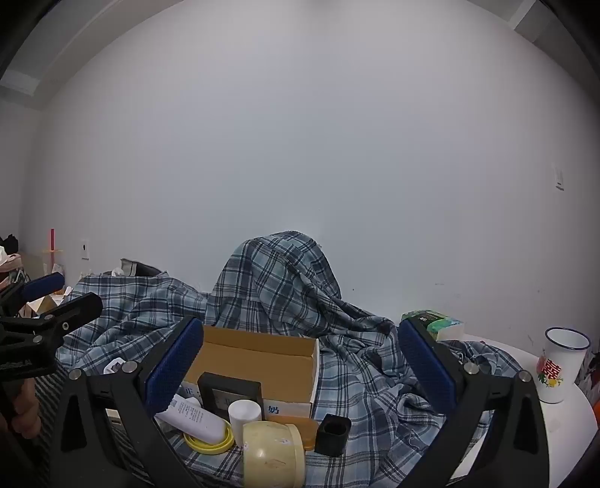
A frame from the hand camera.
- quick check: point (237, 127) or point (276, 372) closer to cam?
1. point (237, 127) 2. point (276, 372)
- 2
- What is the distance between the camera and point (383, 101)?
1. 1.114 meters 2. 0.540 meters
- 2
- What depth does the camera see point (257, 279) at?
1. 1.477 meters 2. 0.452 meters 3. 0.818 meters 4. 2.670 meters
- 2
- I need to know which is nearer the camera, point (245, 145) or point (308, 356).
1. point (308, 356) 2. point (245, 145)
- 1
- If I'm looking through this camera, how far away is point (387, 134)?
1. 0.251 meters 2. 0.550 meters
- 2
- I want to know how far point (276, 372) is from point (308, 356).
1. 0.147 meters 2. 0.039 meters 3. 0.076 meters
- 3
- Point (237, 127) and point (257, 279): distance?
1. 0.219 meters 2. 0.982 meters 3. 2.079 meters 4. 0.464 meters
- 4
